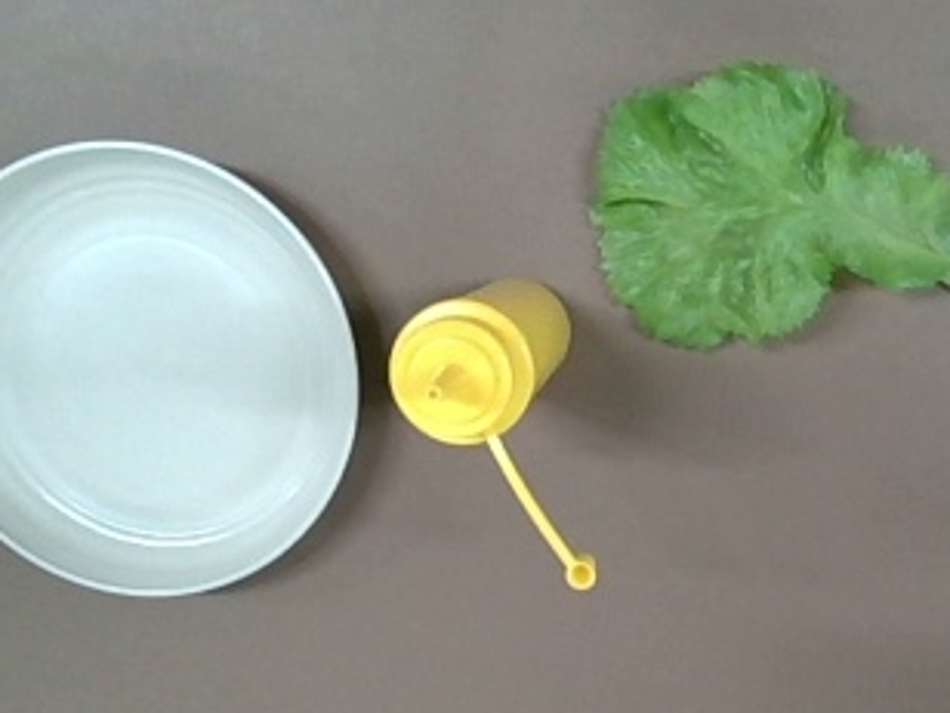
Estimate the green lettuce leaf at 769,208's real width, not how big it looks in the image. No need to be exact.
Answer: ~0.14 m.
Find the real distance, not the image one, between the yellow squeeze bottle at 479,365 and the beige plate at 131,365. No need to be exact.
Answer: ~0.24 m.
